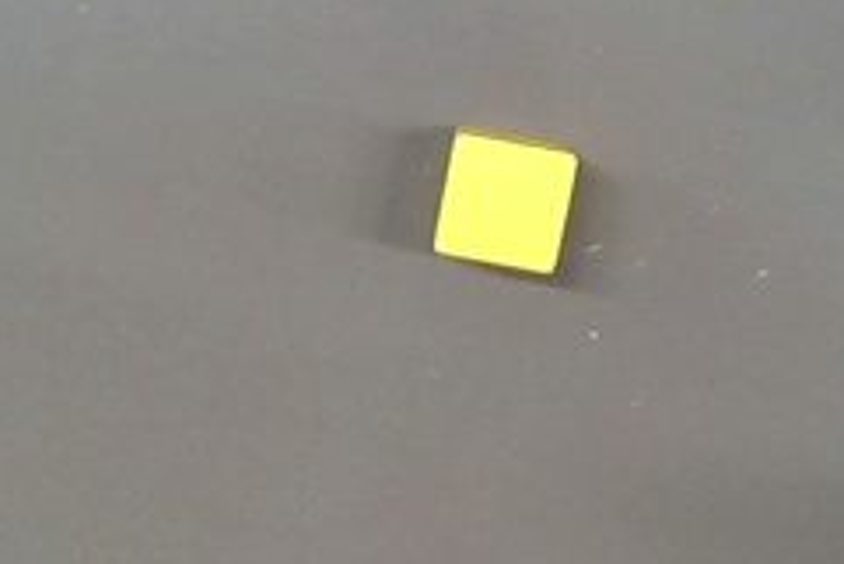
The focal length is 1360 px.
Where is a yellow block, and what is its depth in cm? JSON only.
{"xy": [506, 197], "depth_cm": 56.8}
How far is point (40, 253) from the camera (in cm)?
61.7
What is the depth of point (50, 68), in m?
0.60
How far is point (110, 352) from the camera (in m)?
0.62
